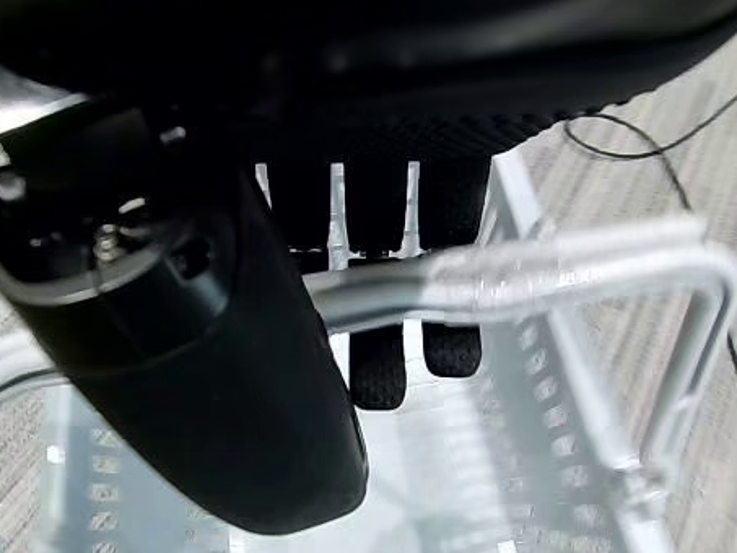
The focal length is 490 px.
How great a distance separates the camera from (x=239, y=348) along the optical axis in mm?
62

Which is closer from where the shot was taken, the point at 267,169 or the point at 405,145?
the point at 405,145

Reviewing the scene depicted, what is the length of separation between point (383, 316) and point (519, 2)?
5.8 cm

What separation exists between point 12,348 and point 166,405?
0.227 feet

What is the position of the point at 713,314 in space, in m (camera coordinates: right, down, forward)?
(0.098, 0.011, 0.145)

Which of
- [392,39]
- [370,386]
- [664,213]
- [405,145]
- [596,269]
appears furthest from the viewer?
[664,213]

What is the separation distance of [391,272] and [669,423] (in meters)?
0.184

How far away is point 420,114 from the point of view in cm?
6.1

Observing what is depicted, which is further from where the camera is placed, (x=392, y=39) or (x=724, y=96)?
(x=724, y=96)

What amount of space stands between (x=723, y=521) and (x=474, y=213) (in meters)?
0.680

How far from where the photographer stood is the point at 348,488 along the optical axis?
94 millimetres

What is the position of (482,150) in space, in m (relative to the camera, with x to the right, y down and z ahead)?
(0.018, -0.020, 0.079)

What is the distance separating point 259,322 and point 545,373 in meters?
0.212

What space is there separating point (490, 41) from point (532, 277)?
52mm

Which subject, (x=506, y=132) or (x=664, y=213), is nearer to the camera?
(x=506, y=132)

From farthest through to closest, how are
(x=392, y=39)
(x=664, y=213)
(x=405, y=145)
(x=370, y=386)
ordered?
(x=664, y=213) > (x=370, y=386) > (x=405, y=145) > (x=392, y=39)

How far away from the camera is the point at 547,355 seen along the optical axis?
0.228 m

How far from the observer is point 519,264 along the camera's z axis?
96 millimetres

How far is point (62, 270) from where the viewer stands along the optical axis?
0.175ft

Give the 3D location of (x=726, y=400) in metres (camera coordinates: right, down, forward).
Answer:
(0.465, 0.164, 0.657)

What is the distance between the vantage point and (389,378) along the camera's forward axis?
13.1cm

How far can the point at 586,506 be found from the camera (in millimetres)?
219

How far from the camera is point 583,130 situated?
3.079ft
